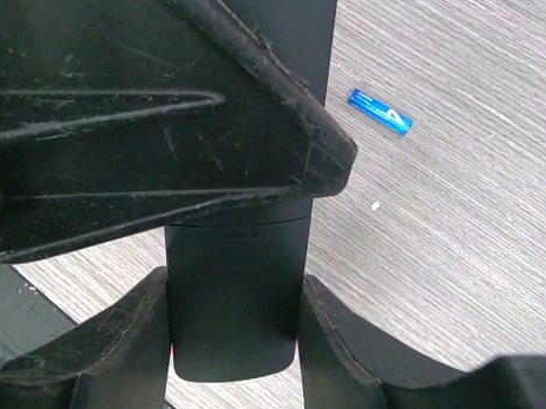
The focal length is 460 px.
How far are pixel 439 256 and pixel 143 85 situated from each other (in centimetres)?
25.9

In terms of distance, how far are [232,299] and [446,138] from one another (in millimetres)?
227

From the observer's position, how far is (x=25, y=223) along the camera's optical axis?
8.3cm

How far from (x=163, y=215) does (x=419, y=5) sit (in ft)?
0.921

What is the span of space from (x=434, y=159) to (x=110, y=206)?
0.831ft

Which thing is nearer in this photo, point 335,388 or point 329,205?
point 335,388

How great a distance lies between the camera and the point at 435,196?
30.0 cm

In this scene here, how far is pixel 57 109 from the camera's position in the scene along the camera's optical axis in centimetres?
7.2

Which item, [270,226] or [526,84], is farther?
[526,84]

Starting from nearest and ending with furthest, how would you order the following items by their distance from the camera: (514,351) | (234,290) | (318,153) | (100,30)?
(100,30) → (318,153) → (234,290) → (514,351)

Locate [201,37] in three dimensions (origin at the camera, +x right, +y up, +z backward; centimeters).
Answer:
(-1.2, 2.7, -7.5)

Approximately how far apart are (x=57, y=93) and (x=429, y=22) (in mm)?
290

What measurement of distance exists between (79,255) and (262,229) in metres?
0.247

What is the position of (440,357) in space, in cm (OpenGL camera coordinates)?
(10.5, -9.6, -29.1)

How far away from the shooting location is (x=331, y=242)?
303 millimetres

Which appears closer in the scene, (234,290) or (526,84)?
(234,290)

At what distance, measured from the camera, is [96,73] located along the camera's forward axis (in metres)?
0.073

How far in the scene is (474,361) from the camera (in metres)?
0.289

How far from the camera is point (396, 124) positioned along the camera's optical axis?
0.296 meters

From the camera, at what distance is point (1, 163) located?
80 millimetres

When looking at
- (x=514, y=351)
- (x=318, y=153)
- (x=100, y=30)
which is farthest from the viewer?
(x=514, y=351)

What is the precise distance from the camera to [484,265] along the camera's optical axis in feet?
0.963

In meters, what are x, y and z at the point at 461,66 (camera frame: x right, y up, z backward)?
(0.120, 0.087, -0.305)
